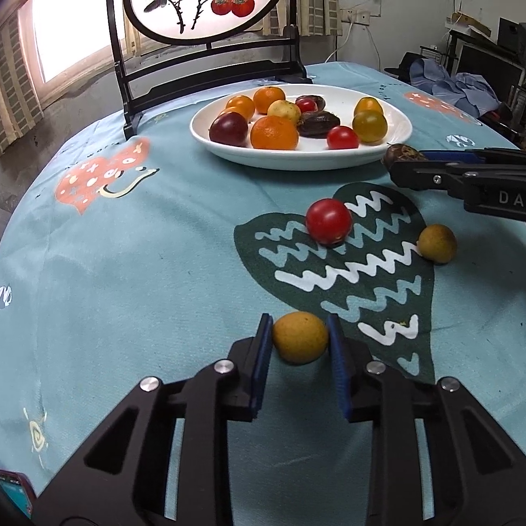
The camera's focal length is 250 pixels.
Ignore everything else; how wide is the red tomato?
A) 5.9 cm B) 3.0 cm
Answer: B
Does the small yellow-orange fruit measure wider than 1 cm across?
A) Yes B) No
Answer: A
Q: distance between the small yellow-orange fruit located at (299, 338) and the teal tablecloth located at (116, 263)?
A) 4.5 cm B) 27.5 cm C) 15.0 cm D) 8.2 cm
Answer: C
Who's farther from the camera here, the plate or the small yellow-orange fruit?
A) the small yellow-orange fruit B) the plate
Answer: B
